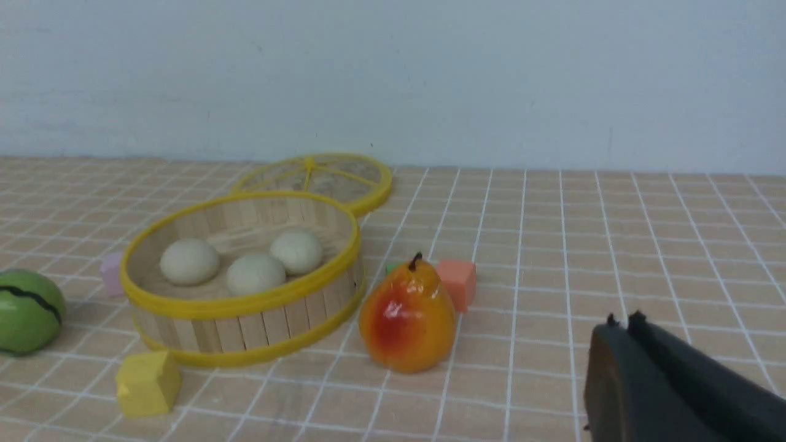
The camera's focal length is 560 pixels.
1. Give the glossy orange pear's coordinates in the camera frame, in millimetres, with axes x right, y down, z forward.
(2, 62, 426)
2. how far is the green toy watermelon from the camera along each axis (x right, y down, z forward)? give three numbers in millimetres.
(-323, 56, 483)
